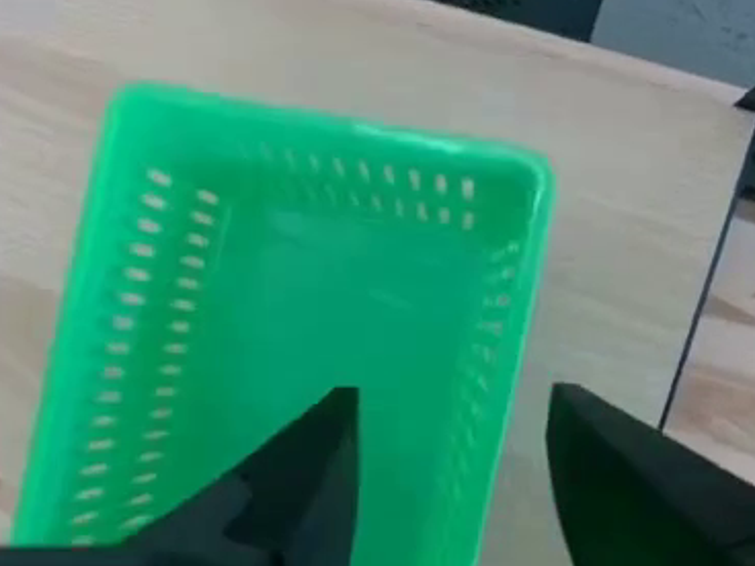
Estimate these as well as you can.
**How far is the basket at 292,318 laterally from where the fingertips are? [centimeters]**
left by 4.3 centimeters

